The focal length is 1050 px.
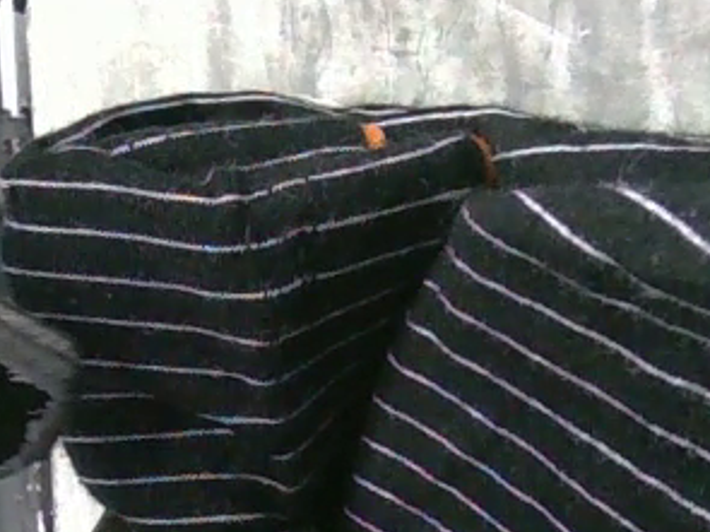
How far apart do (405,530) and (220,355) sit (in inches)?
1.11

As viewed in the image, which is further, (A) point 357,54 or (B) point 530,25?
(A) point 357,54

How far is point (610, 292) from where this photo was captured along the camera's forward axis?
0.095 m

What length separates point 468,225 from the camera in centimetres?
10.9

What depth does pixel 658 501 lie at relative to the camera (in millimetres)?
92

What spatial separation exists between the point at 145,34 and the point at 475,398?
0.124 meters

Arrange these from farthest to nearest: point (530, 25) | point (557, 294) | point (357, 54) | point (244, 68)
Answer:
point (244, 68) > point (357, 54) > point (530, 25) > point (557, 294)

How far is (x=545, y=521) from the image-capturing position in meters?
0.100

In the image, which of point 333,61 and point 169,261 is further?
point 333,61

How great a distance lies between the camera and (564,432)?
0.099 metres

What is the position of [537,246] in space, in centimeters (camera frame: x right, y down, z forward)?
(1.7, -0.2, 10.1)

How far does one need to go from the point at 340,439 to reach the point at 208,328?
22mm

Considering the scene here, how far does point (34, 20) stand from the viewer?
0.255 metres

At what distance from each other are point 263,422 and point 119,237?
25mm

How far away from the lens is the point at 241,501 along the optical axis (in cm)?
11.5

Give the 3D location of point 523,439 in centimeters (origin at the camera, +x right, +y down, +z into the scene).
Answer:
(1.6, 1.7, 10.2)

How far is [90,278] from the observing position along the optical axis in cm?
11.0

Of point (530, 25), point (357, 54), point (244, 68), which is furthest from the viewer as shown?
point (244, 68)

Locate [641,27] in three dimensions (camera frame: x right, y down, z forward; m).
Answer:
(0.028, -0.023, 0.108)

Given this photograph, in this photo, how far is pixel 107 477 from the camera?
116 millimetres
